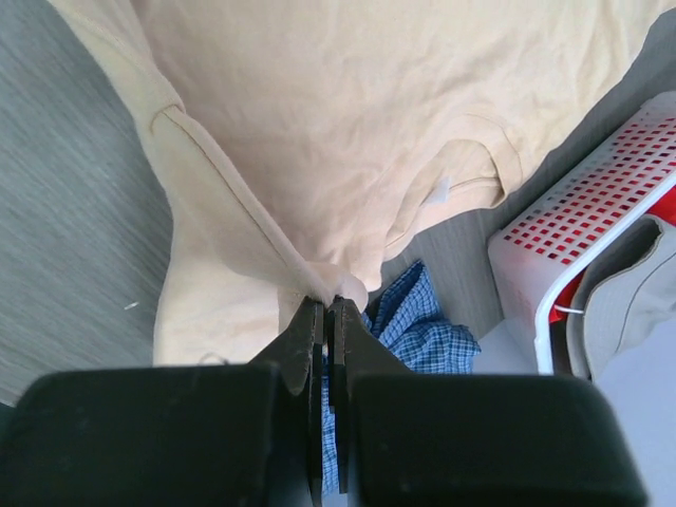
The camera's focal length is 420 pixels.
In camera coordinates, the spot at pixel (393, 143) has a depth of 30.6 cm.
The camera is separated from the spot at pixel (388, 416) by 3.2 cm.
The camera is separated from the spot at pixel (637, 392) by 49.8 cm.
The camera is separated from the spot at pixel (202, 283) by 23.3 cm.
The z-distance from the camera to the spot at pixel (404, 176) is 32.3 cm.
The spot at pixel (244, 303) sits 24.2 cm from the camera.
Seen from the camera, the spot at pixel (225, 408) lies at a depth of 3.2 cm.
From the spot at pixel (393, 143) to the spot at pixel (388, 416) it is 29.2 cm.
